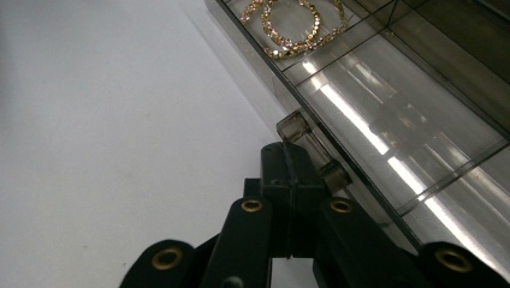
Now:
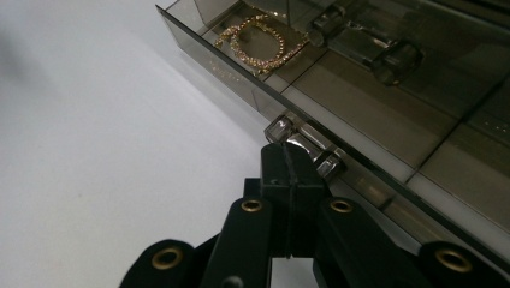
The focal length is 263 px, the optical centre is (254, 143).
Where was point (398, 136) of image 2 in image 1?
[496, 102]
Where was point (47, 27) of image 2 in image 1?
out of view
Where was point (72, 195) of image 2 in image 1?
[138, 113]
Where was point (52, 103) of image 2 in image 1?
[115, 20]
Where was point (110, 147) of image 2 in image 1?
[177, 71]
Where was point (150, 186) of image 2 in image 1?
[220, 116]
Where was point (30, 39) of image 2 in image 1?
out of view
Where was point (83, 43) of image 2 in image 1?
out of view
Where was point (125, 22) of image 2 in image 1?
out of view
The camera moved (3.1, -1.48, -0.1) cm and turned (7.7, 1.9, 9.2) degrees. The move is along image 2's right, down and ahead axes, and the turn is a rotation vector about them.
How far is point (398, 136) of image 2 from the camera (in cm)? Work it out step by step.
In image 1: (496, 102)
Lens distortion: small
With the camera's turn undone = (496, 102) rotated by (-7.7, -1.9, -9.2) degrees = (469, 103)
Disparity in x = 469 - 398 = 71 px
Pixels from centre = 469 - 254 = 215 px
Depth = (focal length * move right - pixels from centre * move ahead) / disparity = (263 * 3.1 - 215 * (-0.1)) / 71 = (815.3 - (-21.5)) / 71 = 836.8 / 71 = 11.8 cm
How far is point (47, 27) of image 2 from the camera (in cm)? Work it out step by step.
In image 1: out of view, so can't triangulate
Depth by eye ~ 22.5 cm
